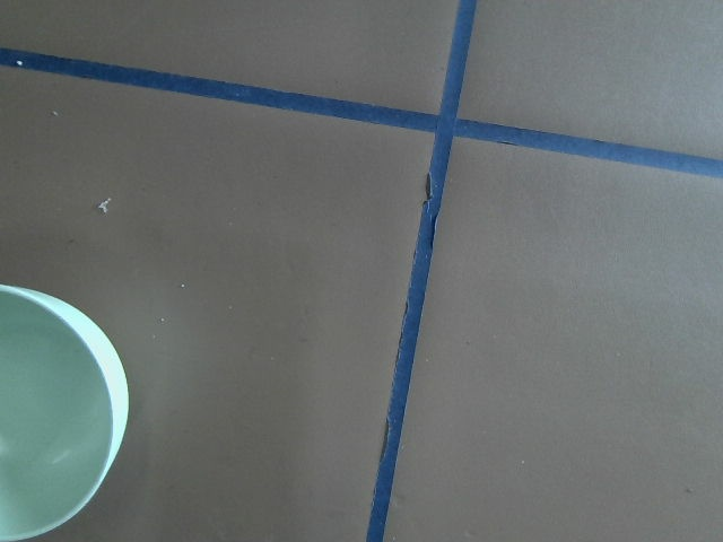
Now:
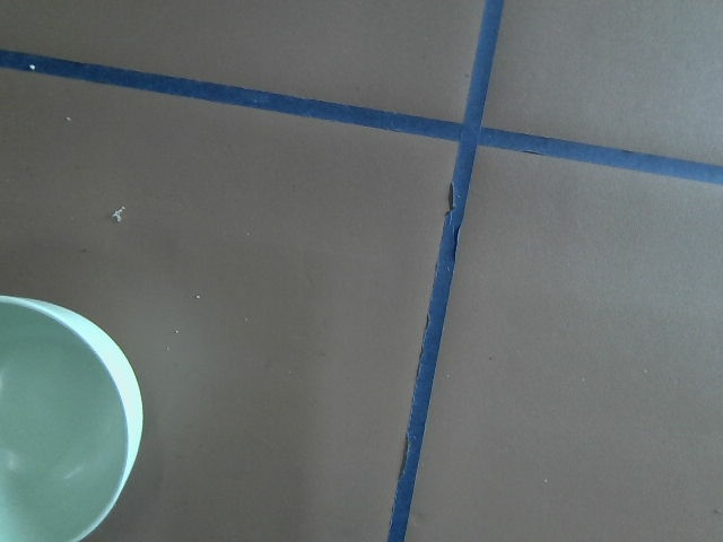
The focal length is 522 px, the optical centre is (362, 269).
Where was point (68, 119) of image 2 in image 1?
[55, 113]
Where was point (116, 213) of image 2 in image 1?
[102, 205]
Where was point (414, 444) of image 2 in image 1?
[394, 427]
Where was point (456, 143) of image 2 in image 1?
[433, 135]
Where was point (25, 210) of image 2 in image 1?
[13, 202]
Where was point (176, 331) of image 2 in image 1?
[162, 319]
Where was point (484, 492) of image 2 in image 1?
[463, 474]
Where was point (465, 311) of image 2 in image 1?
[443, 297]
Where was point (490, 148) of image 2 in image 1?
[466, 139]
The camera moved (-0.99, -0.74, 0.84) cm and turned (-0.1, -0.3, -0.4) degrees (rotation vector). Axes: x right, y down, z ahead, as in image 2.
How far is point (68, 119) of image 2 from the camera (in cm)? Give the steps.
In image 1: (55, 113)
Lens distortion: small
Without the rotation = (55, 113) rotated by (0.1, 0.3, 0.4) degrees = (60, 110)
Disparity in y = 110 − 119 = -9 px, too small to triangulate
Depth ≈ 29.3 cm
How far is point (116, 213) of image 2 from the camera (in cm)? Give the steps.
In image 1: (102, 205)
Lens distortion: small
Without the rotation = (102, 205) rotated by (0.1, 0.3, 0.4) degrees = (106, 202)
Disparity in y = 202 − 213 = -11 px
Pixels from centre = 202 − 269 = -67 px
Depth = (focal length × move down − pixels from centre × move ahead) / disparity = (522 × (-0.74) − (-67) × 0.84) / (-11) = (-386.28 − (-56.28)) / (-11) = -330 / (-11) = 30.0 cm
